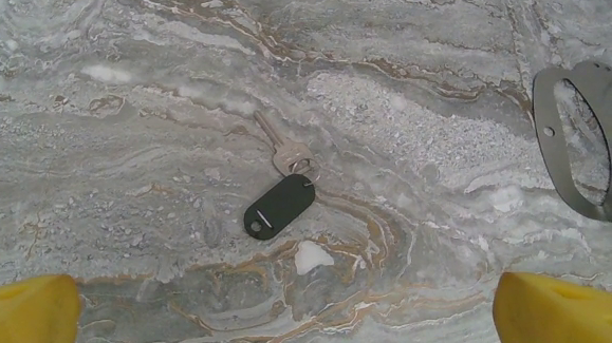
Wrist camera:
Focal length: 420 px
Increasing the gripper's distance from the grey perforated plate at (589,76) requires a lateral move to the left.
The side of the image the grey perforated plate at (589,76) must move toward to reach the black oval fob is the left.
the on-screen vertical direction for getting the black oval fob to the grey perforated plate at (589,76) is up
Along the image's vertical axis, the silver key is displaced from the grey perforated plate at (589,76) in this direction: down.
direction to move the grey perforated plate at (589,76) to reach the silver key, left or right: left
